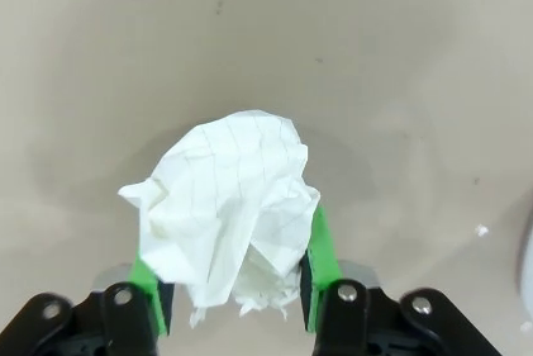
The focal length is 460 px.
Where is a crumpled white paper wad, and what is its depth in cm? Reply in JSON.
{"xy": [229, 218], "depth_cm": 11.5}
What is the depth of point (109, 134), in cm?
15.2
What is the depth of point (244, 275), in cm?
12.1
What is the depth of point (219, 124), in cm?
12.5
